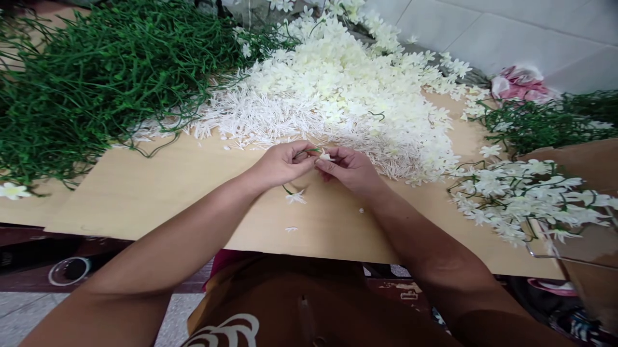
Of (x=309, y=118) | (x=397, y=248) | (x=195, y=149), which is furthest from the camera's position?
(x=309, y=118)

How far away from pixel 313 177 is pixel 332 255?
15.6 centimetres

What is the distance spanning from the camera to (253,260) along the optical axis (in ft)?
1.092

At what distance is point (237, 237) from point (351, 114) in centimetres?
32.6

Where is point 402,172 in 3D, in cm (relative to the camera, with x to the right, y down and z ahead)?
(18.2, -0.4, 28.3)

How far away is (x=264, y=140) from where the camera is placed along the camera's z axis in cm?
26.6

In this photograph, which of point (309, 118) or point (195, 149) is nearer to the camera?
point (195, 149)

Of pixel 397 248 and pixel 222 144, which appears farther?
pixel 222 144

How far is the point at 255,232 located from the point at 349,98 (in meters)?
0.364

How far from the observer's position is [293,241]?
0.221m

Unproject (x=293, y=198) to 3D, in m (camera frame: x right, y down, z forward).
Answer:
(-0.015, 0.044, 0.211)

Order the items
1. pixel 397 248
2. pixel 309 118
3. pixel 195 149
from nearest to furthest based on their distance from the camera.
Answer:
1. pixel 397 248
2. pixel 195 149
3. pixel 309 118

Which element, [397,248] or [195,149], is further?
[195,149]

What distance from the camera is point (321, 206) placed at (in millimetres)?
245

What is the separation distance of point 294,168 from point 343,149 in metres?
0.084

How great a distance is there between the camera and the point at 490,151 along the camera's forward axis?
0.327m

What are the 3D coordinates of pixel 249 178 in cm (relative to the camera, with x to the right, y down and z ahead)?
(-6.7, 0.7, 18.4)

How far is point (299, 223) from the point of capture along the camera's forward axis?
0.760 ft

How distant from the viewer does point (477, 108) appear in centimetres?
37.9

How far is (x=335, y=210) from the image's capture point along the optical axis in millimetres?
245

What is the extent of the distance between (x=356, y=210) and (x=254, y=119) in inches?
10.63

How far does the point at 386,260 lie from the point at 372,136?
0.270m

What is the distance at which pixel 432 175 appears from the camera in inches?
11.23
